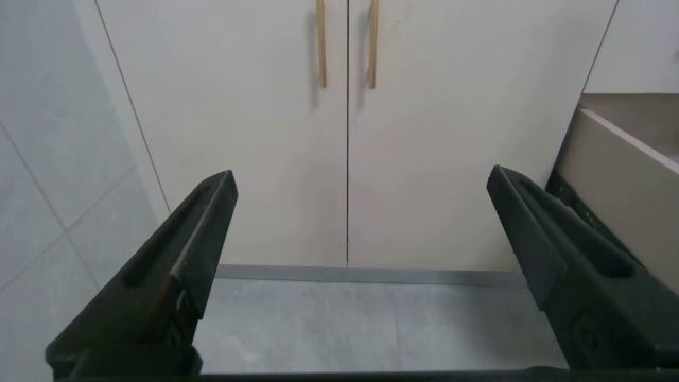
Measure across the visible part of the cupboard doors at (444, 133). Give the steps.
Actual span ~ 39.5 cm
Opposite edges: (350, 133), (564, 135)
Span in the image = sqrt((564 - 350)**2 + (135 - 133)**2) = 214 px
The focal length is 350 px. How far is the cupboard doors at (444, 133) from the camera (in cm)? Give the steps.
Depth = focal length * actual span / span in the image = 350 * 39.5 / 214 = 64.6 cm
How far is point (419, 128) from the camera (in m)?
0.64
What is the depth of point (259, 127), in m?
0.65
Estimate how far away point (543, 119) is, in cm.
61.8
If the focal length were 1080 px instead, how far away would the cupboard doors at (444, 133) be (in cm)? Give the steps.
Depth = focal length * actual span / span in the image = 1080 * 39.5 / 214 = 199.3 cm
